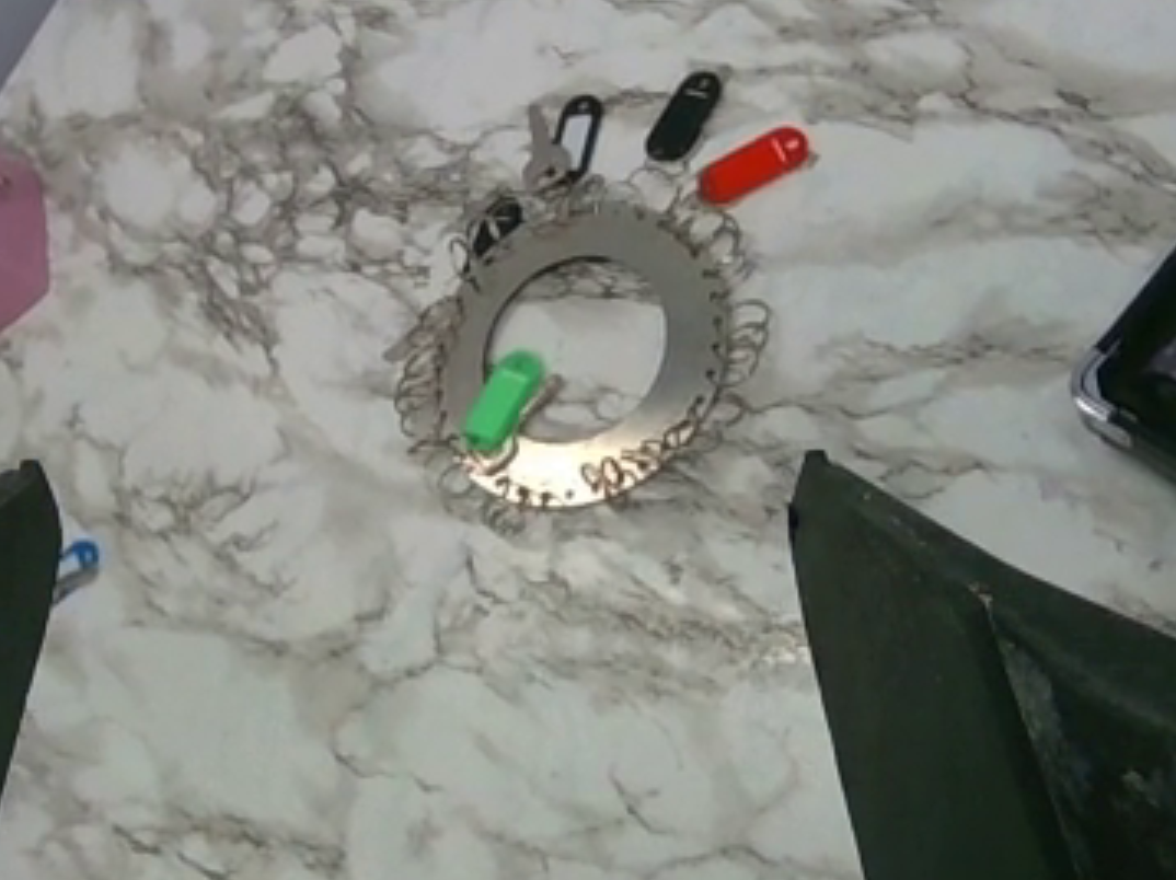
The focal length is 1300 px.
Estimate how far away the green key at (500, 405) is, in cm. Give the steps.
True size: about 4.8 cm
Edges: (475, 451), (530, 354)
Apparent size = sqrt((530 - 475)^2 + (451 - 354)^2) = 112 px
Distance = focal length * true size / apparent size = 1300 * 4.8 / 112 = 55.7 cm
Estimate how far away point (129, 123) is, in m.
0.793
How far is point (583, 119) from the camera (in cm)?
61.2
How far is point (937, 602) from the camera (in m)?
0.103
